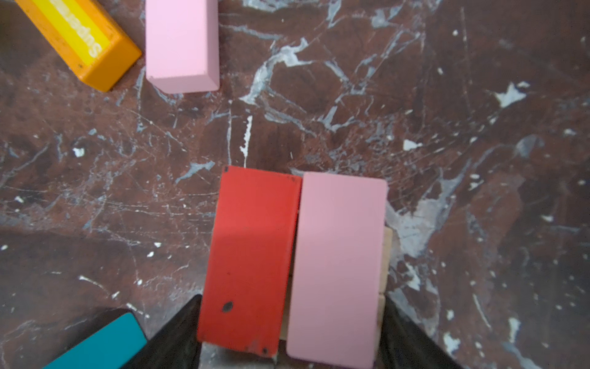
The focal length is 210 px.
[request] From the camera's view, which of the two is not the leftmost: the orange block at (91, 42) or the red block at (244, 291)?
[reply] The red block.
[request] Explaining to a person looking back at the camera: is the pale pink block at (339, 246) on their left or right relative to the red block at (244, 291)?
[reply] Left.
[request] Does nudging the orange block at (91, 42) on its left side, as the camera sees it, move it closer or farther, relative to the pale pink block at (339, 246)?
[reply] Closer.
